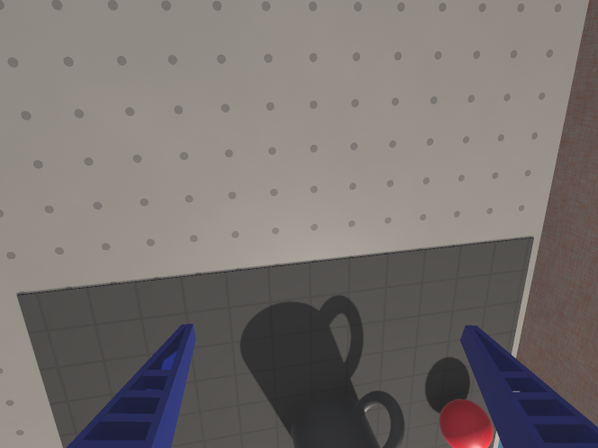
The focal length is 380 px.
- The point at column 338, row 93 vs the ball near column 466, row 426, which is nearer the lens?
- The point at column 338, row 93
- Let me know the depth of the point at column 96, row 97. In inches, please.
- ~8.5 inches
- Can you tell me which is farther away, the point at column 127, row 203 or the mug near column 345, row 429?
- The mug near column 345, row 429
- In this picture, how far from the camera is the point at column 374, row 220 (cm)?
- ~28.0 centimetres
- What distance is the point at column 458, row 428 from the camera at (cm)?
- ~32.5 centimetres
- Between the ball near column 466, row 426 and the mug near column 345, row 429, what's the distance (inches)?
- ~4.3 inches
